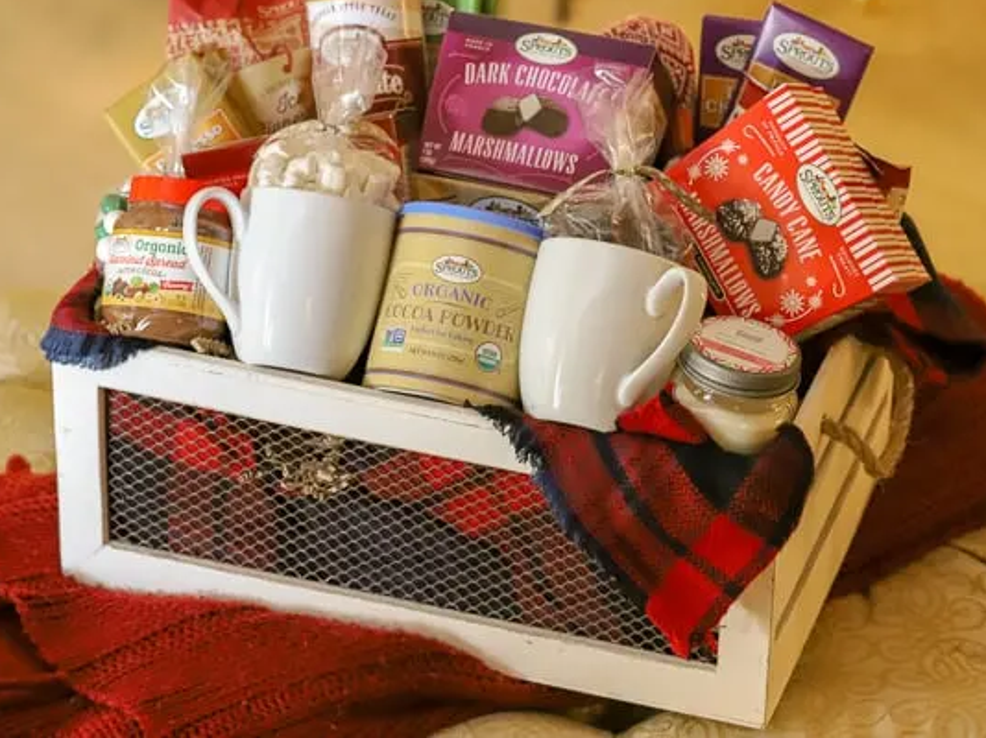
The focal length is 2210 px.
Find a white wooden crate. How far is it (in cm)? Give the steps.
Pixel: (468, 436)
Edge pixels: (61, 465), (829, 583)
Apparent span = sqrt((829 - 61)**2 + (583 - 465)**2) = 777 px
Physical span ~ 45.5 cm
Distance = focal length * physical span / apparent span = 2210 * 45.5 / 777 = 129.4 cm
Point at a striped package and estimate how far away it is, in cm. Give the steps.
Pixel: (791, 216)
Edge pixels: (728, 124), (855, 305)
Apparent span = sqrt((855 - 728)**2 + (305 - 124)**2) = 221 px
Physical span ~ 13.1 cm
Distance = focal length * physical span / apparent span = 2210 * 13.1 / 221 = 131.0 cm
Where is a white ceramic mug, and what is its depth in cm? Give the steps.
Pixel: (298, 275)
Edge pixels: (215, 187), (359, 357)
Apparent span = sqrt((359 - 215)**2 + (357 - 187)**2) = 223 px
Physical span ~ 12.8 cm
Distance = focal length * physical span / apparent span = 2210 * 12.8 / 223 = 126.9 cm
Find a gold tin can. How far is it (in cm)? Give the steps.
Pixel: (453, 305)
Edge pixels: (432, 397), (477, 209)
Apparent span = sqrt((477 - 432)**2 + (397 - 209)**2) = 193 px
Physical span ~ 11.1 cm
Distance = focal length * physical span / apparent span = 2210 * 11.1 / 193 = 127.1 cm
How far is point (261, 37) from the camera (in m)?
1.456
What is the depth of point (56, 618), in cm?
131.6
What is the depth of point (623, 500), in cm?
122.2
